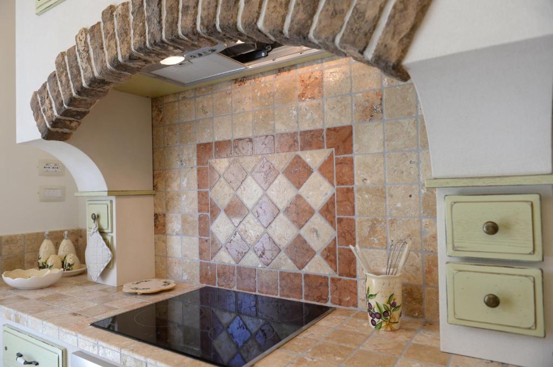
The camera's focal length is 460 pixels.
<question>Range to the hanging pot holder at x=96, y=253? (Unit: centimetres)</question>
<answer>195 centimetres.</answer>
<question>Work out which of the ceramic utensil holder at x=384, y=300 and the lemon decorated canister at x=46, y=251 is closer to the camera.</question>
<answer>The ceramic utensil holder.</answer>
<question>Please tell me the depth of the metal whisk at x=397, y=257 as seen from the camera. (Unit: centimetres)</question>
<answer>146 centimetres.</answer>
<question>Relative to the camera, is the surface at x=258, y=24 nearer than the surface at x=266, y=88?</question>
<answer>Yes.</answer>
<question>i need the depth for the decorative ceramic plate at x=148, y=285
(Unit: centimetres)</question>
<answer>185 centimetres.</answer>
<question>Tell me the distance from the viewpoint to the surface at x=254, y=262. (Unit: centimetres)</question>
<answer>175 centimetres.</answer>
